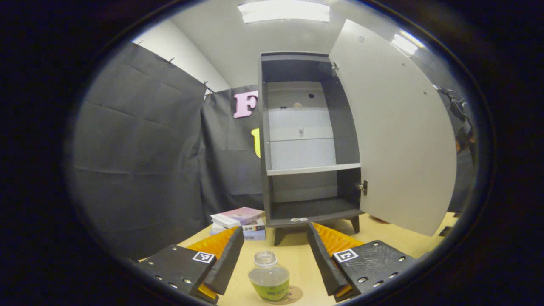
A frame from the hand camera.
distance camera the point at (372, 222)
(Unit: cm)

45.1 cm.

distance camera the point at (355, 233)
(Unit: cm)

41.3 cm.

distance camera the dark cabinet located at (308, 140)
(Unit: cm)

74.1 cm.

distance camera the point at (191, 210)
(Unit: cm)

84.1 cm.

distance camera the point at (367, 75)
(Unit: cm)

28.5 cm.

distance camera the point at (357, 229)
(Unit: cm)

41.0 cm.

